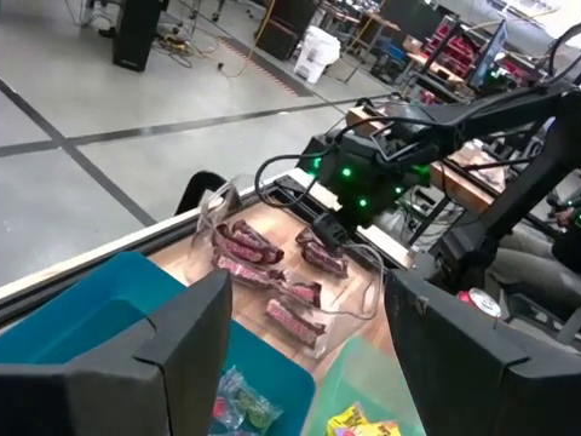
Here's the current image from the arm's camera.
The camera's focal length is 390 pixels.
From where the camera is, is point 173,122 the more distant one compared to point 148,210? True or false?
=> true
Out of point 511,198 and point 346,81, which is closer in? Tell me briefly.
=> Going with point 511,198.
How much extra depth does point 130,39 have over point 283,299? Answer in a sentence.
=> The gap is 2.49 metres.
Distance of point 173,122 relative to point 283,299? Answer in a sentence.
=> My estimate is 2.51 metres.
